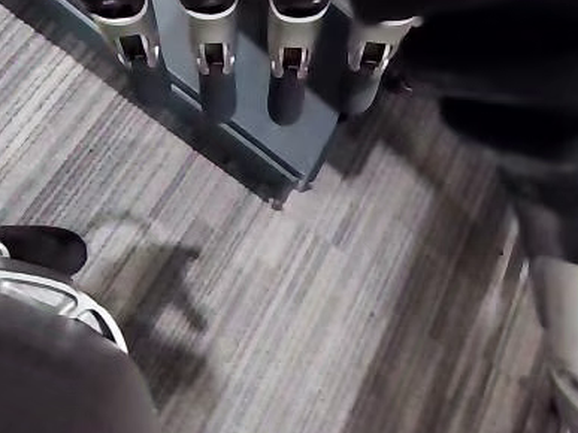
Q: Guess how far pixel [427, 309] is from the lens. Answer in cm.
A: 69.8 centimeters
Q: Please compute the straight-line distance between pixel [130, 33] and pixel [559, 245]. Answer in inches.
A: 4.5 inches
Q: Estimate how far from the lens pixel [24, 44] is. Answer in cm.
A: 51.7 centimeters
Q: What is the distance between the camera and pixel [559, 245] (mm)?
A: 88 millimeters
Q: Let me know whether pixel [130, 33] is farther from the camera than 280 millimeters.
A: No
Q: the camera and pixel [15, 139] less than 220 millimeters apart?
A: No
